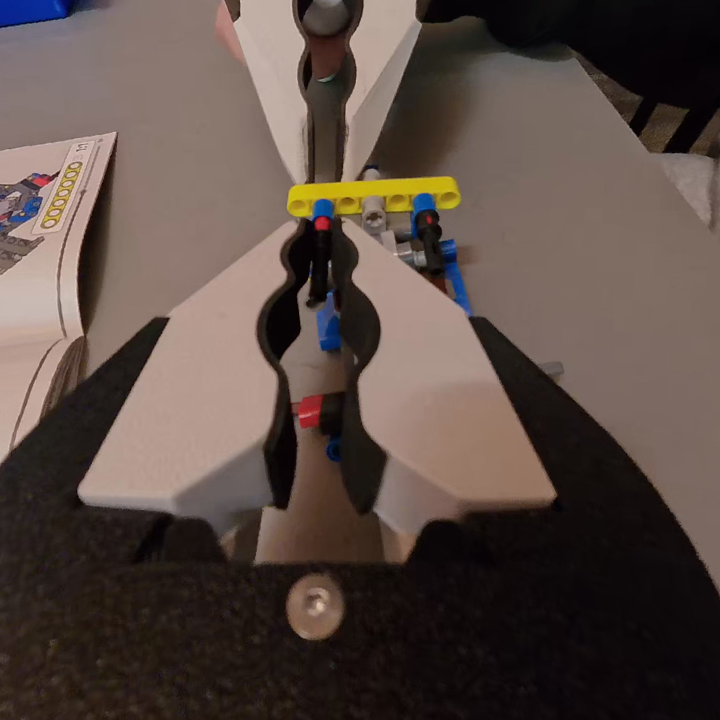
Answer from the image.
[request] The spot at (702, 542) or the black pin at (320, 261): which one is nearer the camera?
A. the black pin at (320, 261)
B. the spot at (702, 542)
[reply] A
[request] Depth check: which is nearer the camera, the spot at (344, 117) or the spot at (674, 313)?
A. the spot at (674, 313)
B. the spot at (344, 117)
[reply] B
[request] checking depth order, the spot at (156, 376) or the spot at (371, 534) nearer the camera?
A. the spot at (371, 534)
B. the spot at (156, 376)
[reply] B
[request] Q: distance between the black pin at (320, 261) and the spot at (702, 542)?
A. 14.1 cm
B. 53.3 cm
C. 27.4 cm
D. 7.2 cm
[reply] A
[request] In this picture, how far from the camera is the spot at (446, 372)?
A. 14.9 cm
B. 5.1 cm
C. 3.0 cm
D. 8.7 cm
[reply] D
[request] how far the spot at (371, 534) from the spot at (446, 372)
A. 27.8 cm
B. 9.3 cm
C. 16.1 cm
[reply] B
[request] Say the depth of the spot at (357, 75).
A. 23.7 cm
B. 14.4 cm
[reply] B
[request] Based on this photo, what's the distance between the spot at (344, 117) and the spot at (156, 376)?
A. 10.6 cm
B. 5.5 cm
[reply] A
